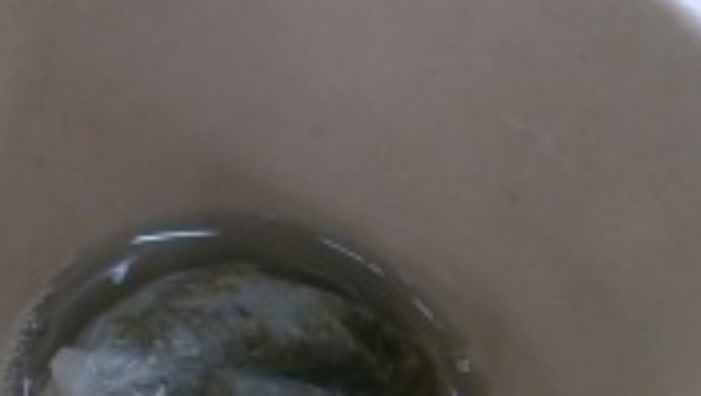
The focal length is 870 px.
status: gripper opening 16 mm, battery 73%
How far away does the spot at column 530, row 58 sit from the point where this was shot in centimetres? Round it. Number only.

10

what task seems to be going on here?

it looks like something to do with a wet, bag-like thing in a round clear container, maybe making tea.

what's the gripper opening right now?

the gripper opening is 16 mm.

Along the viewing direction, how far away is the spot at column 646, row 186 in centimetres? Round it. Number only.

9

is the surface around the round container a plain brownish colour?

yes, it's a plain brownish surface.

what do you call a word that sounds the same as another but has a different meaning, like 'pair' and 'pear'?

a homophone

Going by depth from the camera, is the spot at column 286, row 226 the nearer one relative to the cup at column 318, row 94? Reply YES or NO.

NO

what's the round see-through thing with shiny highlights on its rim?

a clear cup or glass

